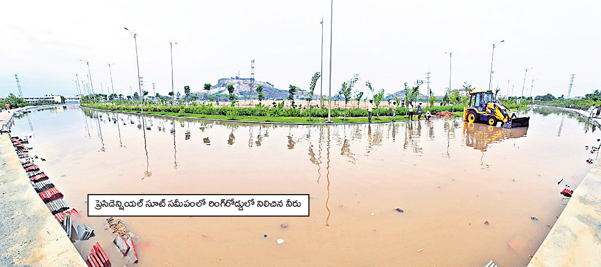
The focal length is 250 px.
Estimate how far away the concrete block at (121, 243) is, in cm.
406.6
